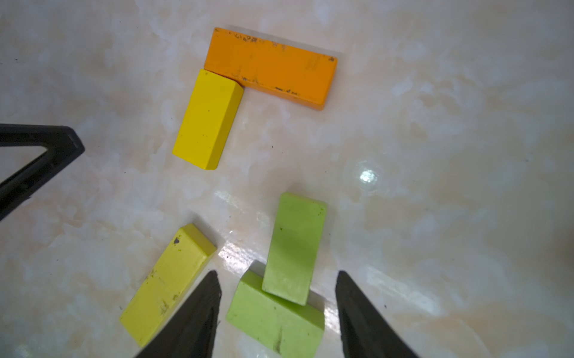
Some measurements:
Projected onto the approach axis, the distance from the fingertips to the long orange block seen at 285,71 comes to 8.0 cm.
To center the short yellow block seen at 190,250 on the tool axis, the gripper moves 6.5 cm left and 2.1 cm down.
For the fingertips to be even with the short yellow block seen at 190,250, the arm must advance 4.1 cm.
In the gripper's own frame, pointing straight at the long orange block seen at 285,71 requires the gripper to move up.
